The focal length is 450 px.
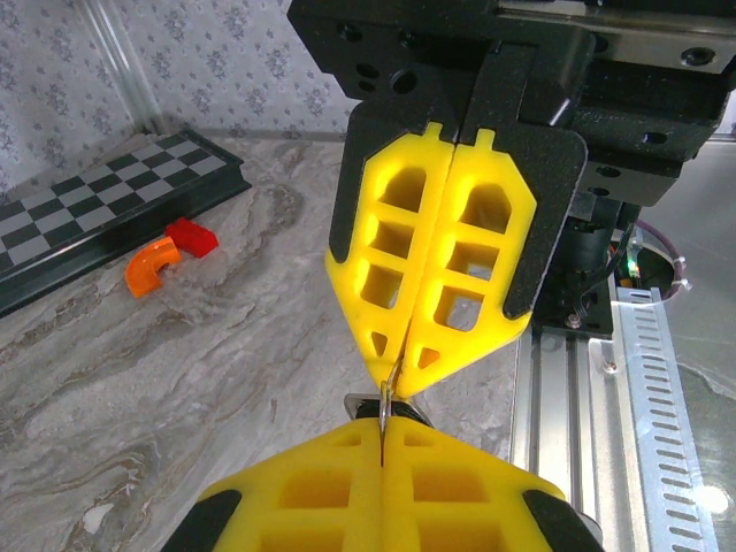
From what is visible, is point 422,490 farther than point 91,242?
No

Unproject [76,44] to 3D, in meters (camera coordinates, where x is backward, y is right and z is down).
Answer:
(-0.747, -0.498, -0.389)

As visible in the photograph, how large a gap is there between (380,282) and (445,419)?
0.276 meters

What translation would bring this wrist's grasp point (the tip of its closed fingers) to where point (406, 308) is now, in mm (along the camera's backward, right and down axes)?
(-14, 6, -27)

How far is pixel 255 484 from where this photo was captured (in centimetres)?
6.6

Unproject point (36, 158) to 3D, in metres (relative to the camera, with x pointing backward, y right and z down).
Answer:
(-0.704, -0.532, -0.187)

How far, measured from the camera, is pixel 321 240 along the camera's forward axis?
1.797ft

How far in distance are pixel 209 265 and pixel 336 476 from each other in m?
0.502

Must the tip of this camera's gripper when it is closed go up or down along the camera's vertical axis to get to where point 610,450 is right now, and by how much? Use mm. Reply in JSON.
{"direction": "down", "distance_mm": 95}

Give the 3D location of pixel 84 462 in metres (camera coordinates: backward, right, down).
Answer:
(-0.367, -0.238, 0.153)

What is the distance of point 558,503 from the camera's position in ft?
0.199

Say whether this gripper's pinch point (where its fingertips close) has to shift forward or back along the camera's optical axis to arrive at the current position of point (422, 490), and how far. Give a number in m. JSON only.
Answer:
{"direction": "back", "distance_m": 0.021}

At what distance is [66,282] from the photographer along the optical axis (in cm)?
53.3

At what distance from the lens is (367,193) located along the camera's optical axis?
0.106 metres

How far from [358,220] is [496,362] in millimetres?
323

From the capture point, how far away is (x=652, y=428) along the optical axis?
34.2 cm

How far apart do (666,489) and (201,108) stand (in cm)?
89.8

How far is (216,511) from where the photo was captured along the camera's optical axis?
0.060 m

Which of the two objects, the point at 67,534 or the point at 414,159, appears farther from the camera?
the point at 67,534

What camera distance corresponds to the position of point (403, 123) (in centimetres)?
10.1

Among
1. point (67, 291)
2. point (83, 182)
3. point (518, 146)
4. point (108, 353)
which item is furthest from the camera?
point (83, 182)

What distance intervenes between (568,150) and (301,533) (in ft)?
0.269

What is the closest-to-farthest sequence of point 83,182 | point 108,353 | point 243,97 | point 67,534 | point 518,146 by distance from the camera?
point 518,146 → point 67,534 → point 108,353 → point 83,182 → point 243,97

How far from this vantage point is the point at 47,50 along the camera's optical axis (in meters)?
0.704

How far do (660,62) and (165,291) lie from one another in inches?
20.25

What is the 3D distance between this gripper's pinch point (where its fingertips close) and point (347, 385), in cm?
31.1
